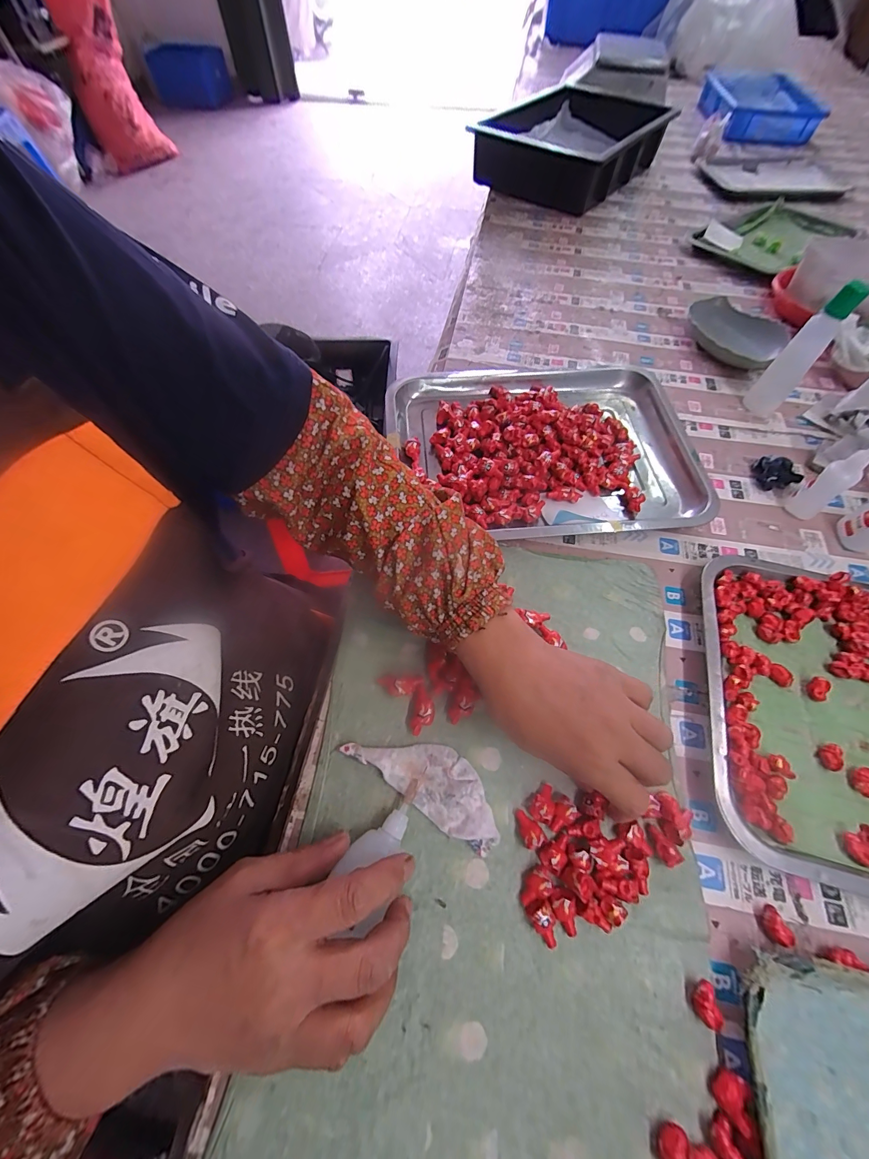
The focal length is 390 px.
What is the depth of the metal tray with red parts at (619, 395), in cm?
46.5
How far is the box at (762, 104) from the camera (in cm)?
102.7
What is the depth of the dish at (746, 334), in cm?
57.6
